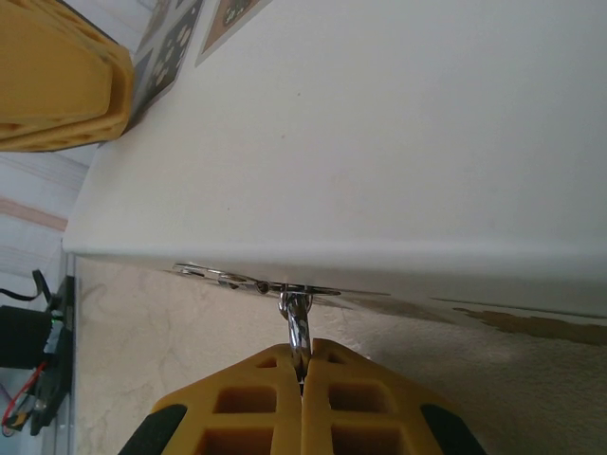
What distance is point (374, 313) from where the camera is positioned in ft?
0.423

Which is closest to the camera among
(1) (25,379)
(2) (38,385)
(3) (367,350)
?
(3) (367,350)

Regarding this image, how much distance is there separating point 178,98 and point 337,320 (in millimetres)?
93

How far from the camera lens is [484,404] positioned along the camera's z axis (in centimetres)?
9.5

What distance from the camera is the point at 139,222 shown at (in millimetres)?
89

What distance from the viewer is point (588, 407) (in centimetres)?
8.0

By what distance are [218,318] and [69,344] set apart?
0.942 feet

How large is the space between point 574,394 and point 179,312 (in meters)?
0.208

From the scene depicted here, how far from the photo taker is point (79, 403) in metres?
0.319

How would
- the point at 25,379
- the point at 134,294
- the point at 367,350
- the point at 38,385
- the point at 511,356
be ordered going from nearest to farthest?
the point at 511,356 < the point at 367,350 < the point at 134,294 < the point at 38,385 < the point at 25,379

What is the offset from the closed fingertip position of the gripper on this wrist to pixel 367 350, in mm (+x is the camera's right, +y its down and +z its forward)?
(22, 8, 32)

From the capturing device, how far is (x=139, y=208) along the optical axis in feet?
0.303

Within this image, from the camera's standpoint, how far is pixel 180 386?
0.677ft

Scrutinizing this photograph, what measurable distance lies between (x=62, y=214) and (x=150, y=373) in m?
0.561

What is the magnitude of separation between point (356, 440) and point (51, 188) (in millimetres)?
743

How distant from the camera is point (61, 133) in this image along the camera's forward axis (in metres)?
0.121

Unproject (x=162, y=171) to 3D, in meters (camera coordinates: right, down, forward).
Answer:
(-0.033, -0.013, 0.088)

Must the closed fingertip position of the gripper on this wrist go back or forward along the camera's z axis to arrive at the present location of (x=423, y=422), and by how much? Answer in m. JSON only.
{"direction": "back", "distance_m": 0.035}

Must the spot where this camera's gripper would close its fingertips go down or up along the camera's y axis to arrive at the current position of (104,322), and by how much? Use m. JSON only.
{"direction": "down", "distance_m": 0.056}

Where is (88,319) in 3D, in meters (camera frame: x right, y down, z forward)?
(-0.220, 0.098, 0.384)

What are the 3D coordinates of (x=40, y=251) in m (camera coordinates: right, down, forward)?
(-0.481, 0.049, 0.682)

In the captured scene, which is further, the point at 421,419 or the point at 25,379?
the point at 25,379

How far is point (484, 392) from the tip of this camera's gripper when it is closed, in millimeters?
48

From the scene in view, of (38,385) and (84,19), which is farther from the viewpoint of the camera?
(38,385)

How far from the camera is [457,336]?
0.106 m

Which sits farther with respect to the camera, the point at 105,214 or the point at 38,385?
the point at 38,385

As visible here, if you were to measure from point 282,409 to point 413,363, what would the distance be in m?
0.063
